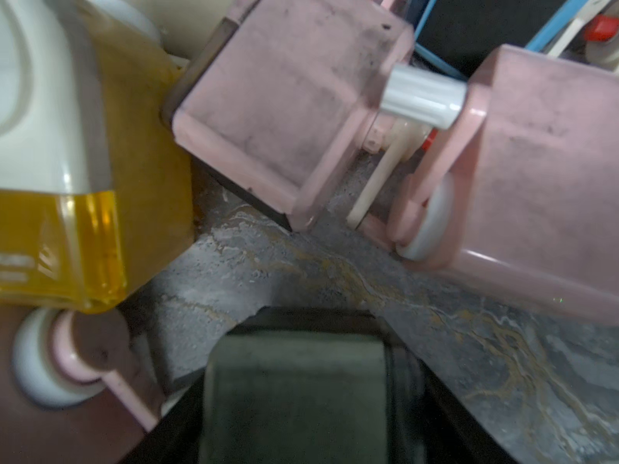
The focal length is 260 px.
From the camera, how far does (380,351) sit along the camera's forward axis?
2.56 inches

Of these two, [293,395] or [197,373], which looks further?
[197,373]

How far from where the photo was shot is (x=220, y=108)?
0.260 ft

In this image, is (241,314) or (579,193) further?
(241,314)

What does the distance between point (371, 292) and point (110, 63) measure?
121 millimetres

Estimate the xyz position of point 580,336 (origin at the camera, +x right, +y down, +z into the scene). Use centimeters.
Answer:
(13.0, 4.7, 11.9)

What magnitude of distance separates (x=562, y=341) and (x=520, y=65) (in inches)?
4.67

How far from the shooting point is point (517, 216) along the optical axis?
7.5 cm

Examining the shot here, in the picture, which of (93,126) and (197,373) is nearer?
(93,126)

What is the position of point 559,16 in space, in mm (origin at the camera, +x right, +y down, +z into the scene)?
(95, -76, 93)

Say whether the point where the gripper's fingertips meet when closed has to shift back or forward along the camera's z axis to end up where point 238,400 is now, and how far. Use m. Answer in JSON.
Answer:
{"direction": "back", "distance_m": 0.031}

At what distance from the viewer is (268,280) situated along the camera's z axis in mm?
126

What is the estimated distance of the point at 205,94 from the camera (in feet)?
0.262

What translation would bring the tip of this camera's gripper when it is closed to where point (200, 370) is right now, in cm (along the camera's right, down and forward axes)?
(-5.4, 0.9, 2.6)

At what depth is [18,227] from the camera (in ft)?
0.228

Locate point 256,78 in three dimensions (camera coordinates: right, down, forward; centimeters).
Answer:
(-1.6, -4.4, 8.0)

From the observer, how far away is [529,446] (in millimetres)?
113

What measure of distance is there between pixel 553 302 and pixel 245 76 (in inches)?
4.50

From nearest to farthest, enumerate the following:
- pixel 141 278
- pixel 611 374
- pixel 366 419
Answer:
pixel 366 419, pixel 141 278, pixel 611 374

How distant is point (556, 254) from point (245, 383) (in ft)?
0.309

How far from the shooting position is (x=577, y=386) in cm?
11.6

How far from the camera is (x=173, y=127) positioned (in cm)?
8.2

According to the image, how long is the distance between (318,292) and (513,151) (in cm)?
9.1

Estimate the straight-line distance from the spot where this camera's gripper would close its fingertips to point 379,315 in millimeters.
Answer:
41

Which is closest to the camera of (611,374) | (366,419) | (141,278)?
(366,419)

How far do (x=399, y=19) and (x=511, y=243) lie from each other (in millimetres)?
74

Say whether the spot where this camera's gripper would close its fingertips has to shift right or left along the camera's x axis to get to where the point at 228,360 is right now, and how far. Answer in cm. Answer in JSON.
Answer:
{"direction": "left", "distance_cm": 2.5}
